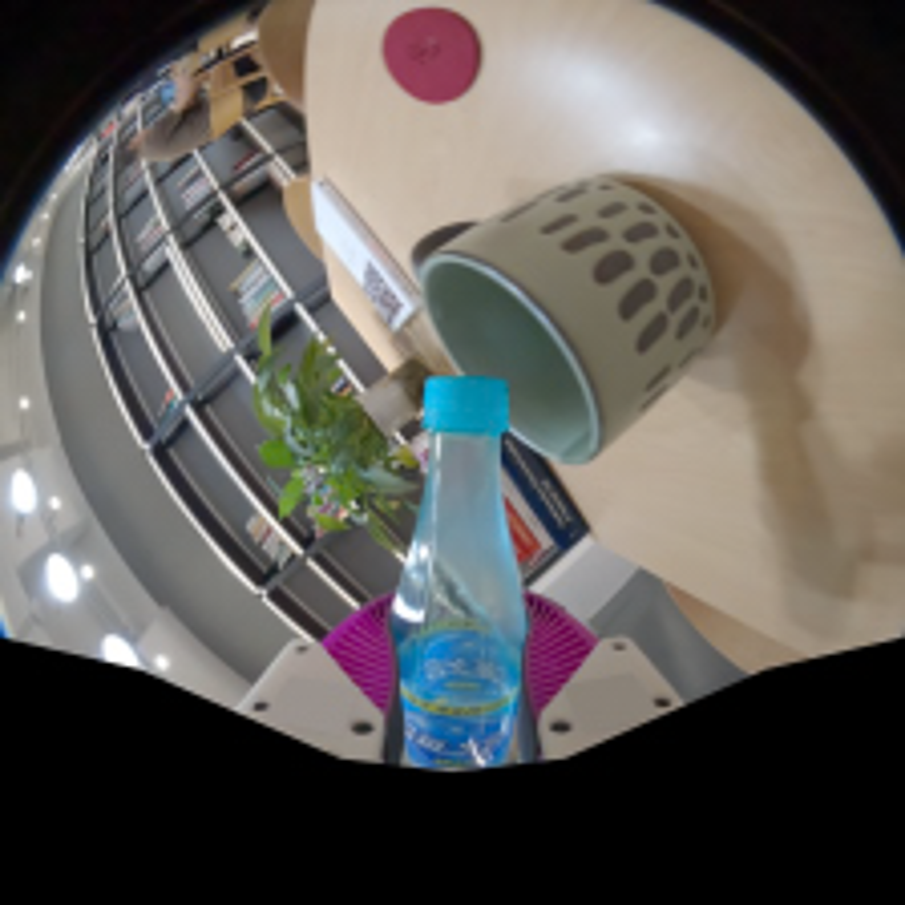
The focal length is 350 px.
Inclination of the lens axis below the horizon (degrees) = 7
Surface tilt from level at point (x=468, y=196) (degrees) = 0
